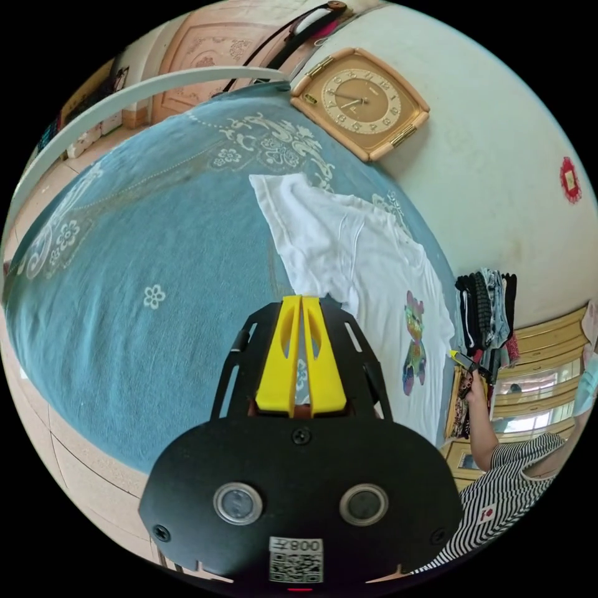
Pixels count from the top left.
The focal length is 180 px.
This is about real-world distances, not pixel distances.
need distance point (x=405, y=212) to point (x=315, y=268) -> 582 millimetres.
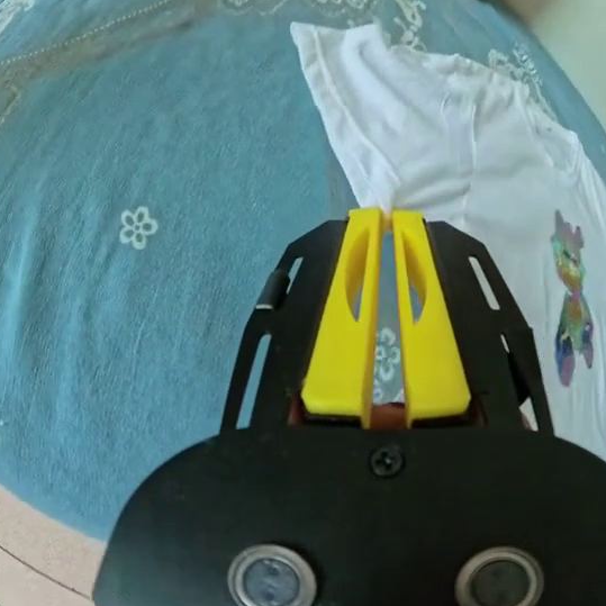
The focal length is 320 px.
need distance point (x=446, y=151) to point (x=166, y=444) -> 351 millimetres.
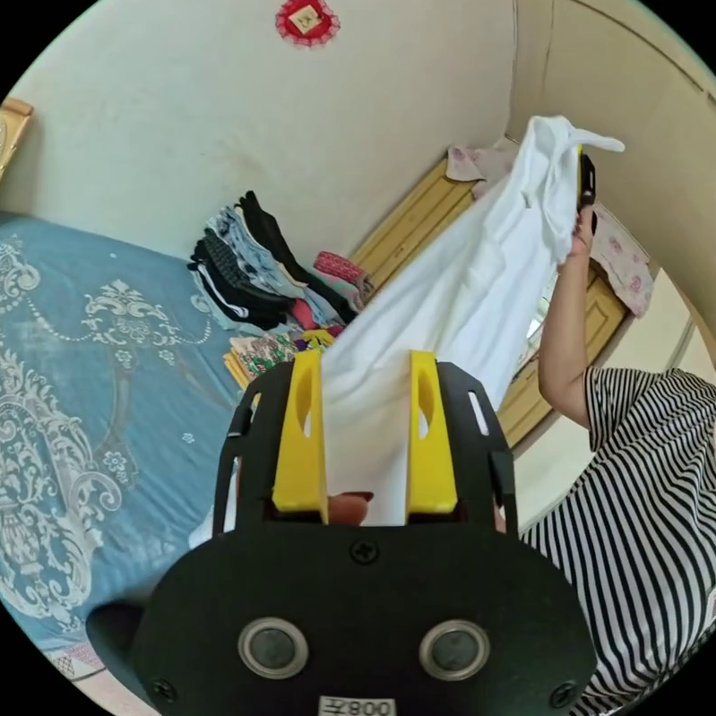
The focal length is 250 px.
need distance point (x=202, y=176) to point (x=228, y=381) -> 707 millimetres.
